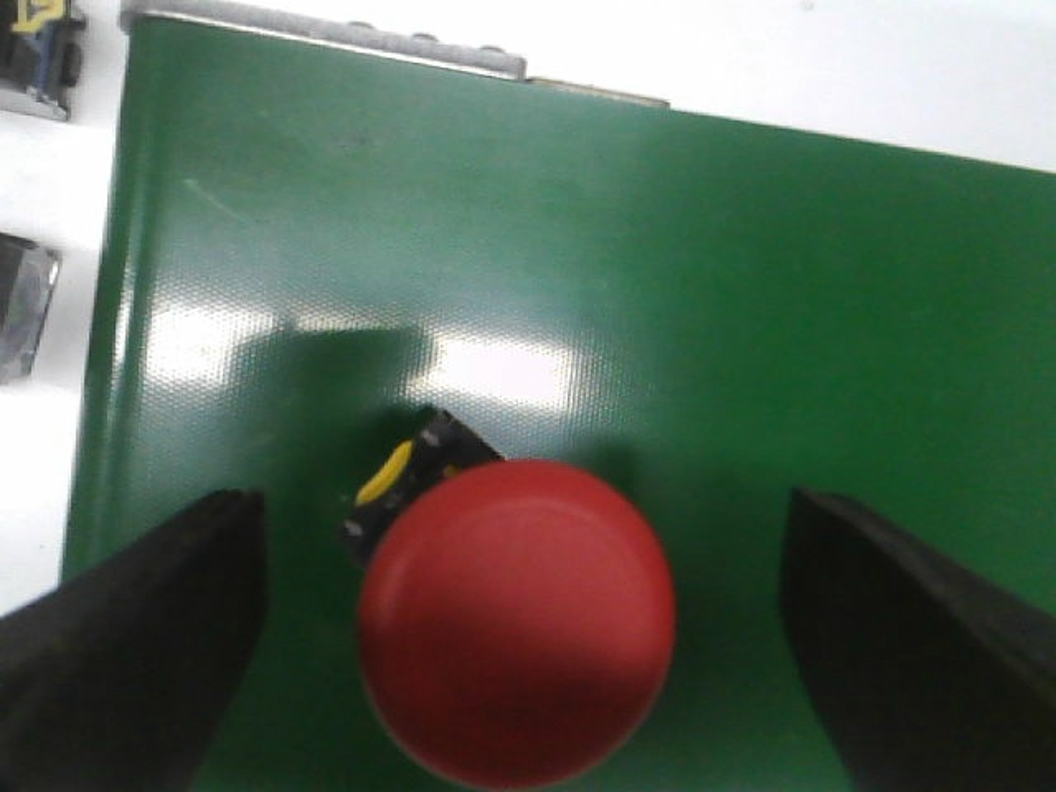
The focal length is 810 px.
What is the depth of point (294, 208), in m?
0.16
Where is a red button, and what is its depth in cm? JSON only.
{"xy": [518, 598], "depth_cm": 10.1}
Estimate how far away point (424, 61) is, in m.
0.17
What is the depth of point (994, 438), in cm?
19.0
